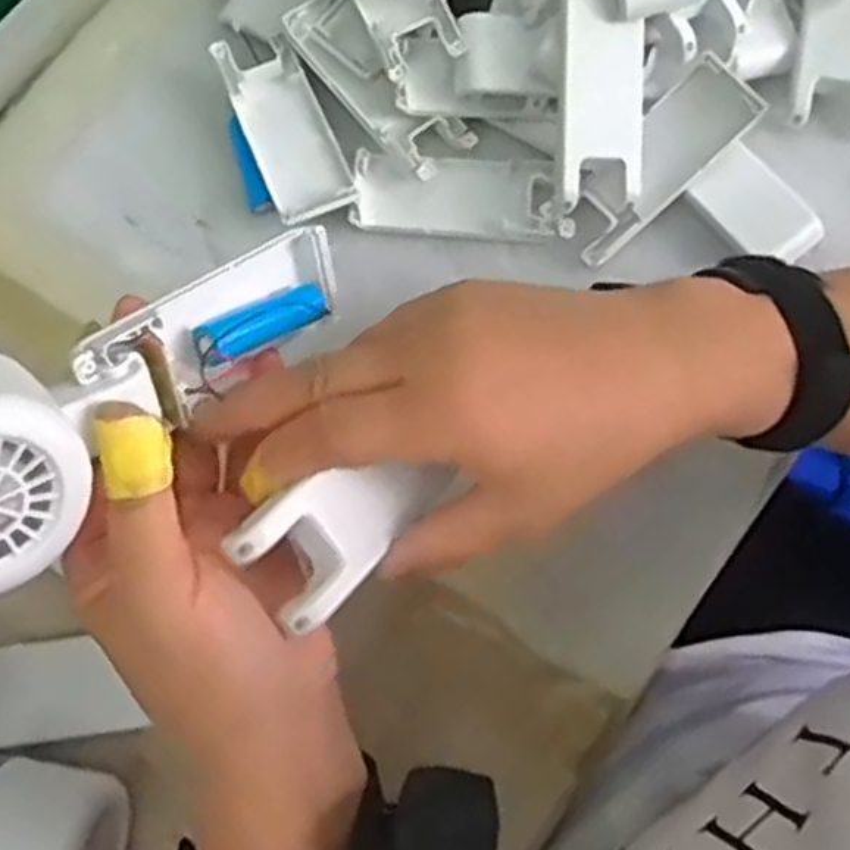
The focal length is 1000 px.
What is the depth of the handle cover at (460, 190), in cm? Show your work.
Endpoints: (349, 210), (572, 224)
Physical span ≈ 10.8 cm
Span in pixels = √((572 − 349)² + (224 − 210)²) = 223 px
Depth = focal length × physical span ÷ span in pixels = 1000 × 10.8 ÷ 223 = 48.4 cm
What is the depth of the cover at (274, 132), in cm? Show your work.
Endpoints: (223, 39), (304, 222)
Physical span ≈ 9.8 cm
Span in pixels = √((304 − 223)² + (222 − 39)²) = 200 px
Depth = focal length × physical span ÷ span in pixels = 1000 × 9.8 ÷ 200 = 49.0 cm
